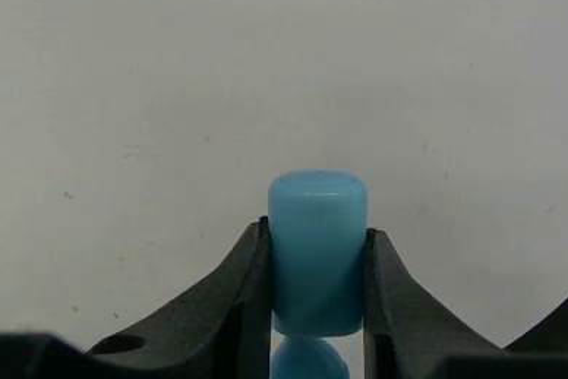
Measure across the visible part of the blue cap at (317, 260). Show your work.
Physical size ≈ 3.9 cm
Edges: (317, 171), (317, 335)
Size in the image = 335 − 171 = 164 px
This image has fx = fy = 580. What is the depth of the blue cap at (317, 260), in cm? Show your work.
Distance from the camera = focal length × physical size ÷ size in the image = 580 × 3.9 ÷ 164 = 13.8 cm
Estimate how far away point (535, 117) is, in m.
0.648
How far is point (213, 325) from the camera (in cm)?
8.2
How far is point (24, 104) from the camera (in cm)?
38.1
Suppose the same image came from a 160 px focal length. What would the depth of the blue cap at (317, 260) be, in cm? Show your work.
Distance from the camera = focal length × physical size ÷ size in the image = 160 × 3.9 ÷ 164 = 3.8 cm
